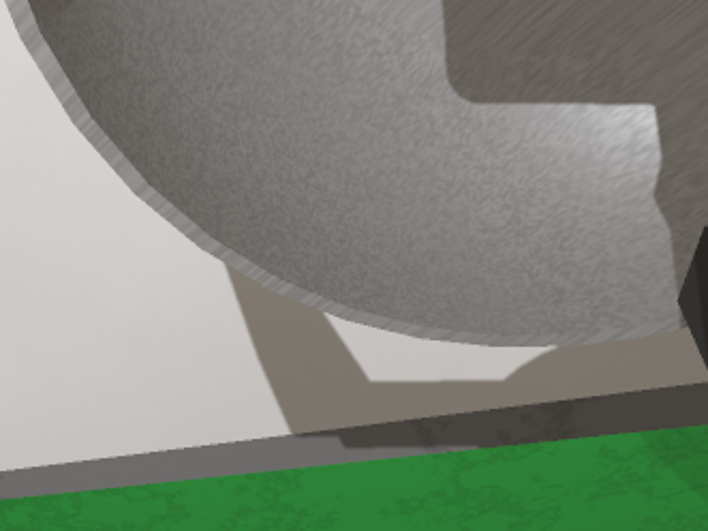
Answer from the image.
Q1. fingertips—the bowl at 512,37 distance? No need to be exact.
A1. Around 9 centimeters to the bowl.

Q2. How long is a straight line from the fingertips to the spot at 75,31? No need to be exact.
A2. It measures 5 centimeters.

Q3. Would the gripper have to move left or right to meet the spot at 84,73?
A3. Looks like left.

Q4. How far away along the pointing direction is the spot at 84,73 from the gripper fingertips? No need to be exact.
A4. Still 4 centimeters.

